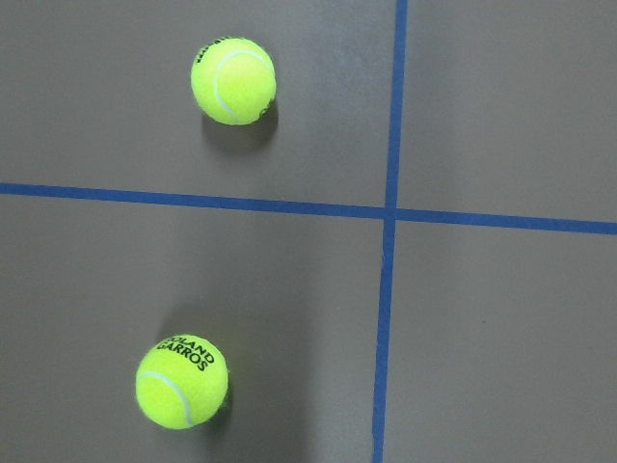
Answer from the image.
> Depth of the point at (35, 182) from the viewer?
Its depth is about 16.0 in.
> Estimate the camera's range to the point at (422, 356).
Around 14.5 in.
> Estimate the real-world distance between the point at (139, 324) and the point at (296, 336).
~5.4 in
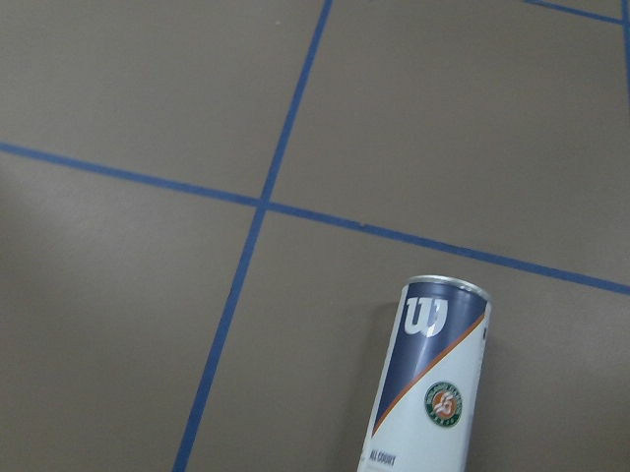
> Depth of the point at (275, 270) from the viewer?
Its depth is about 17.2 in.
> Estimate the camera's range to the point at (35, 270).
Around 16.6 in.
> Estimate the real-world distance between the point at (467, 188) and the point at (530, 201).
~2.7 in
